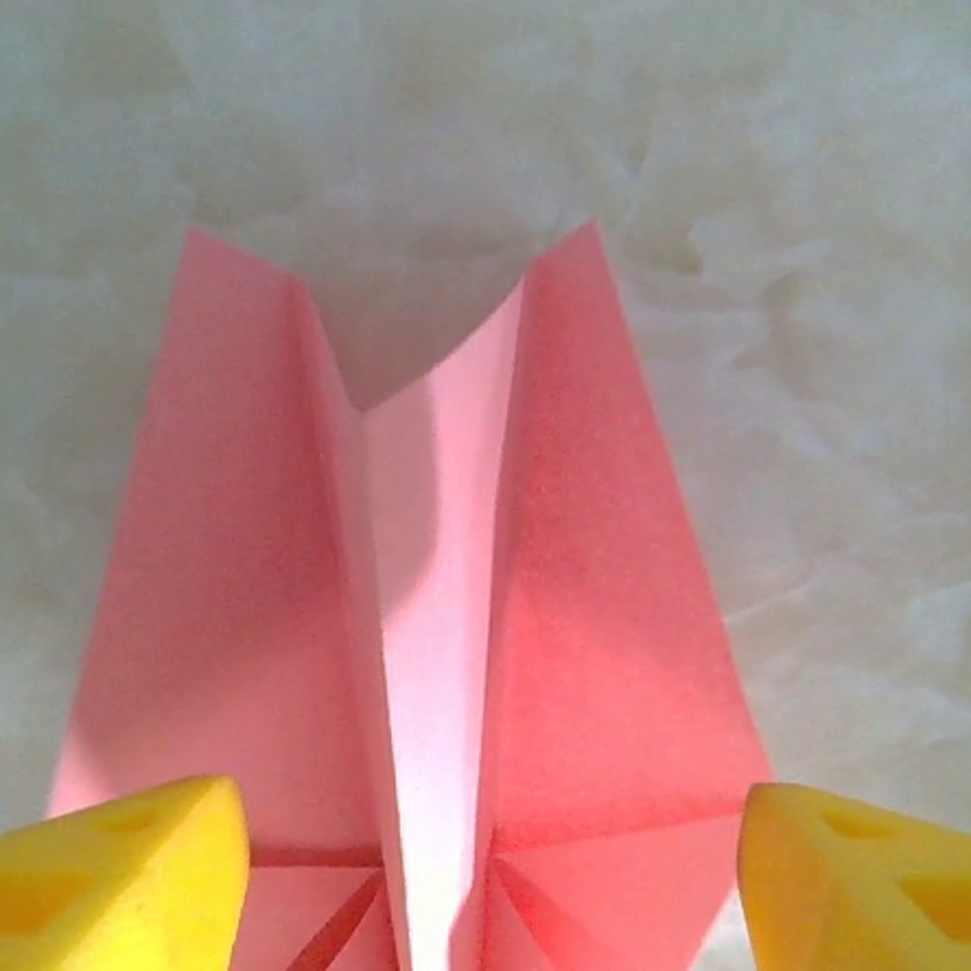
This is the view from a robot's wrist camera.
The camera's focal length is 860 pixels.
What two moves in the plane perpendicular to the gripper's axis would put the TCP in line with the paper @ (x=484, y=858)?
left by 0.1 cm, down by 4.6 cm
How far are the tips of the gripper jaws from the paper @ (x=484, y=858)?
5.9 cm
